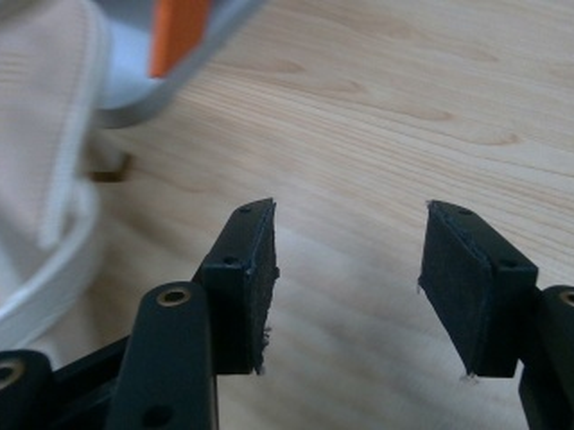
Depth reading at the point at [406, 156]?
roughly 7.1 inches

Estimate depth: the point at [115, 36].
roughly 8.9 inches

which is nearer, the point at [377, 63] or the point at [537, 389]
the point at [537, 389]

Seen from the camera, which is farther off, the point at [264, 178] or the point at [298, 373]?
the point at [264, 178]

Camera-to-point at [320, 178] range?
roughly 6.9 inches

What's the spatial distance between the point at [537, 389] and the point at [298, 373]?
roughly 3.3 inches

